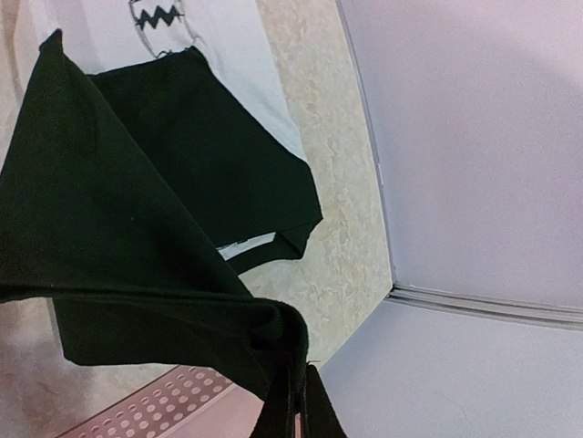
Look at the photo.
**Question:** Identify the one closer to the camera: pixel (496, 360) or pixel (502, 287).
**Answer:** Pixel (496, 360)

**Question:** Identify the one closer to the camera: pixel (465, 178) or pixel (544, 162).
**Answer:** Pixel (544, 162)

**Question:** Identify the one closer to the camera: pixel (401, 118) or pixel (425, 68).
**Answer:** Pixel (425, 68)

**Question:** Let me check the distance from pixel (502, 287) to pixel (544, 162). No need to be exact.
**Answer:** ~0.25 m

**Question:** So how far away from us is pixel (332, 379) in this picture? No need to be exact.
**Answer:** ~0.49 m

